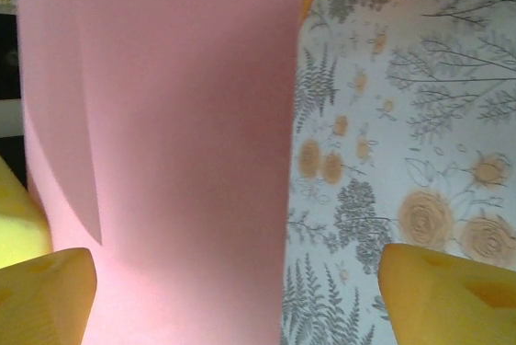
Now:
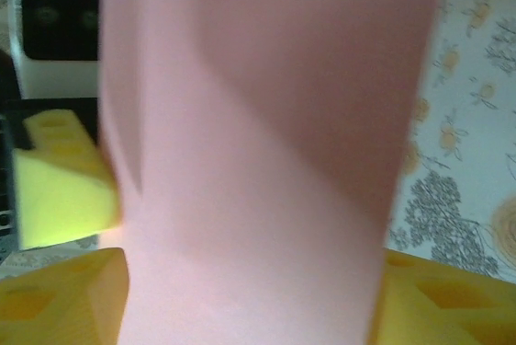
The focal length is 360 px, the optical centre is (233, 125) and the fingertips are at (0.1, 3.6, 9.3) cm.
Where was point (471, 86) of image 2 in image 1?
[377, 103]
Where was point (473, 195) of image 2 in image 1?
[384, 195]
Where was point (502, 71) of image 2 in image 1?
[398, 89]
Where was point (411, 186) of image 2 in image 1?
[338, 194]
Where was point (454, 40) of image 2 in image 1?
[362, 65]
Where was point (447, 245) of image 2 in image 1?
[367, 242]
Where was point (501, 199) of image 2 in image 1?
[404, 196]
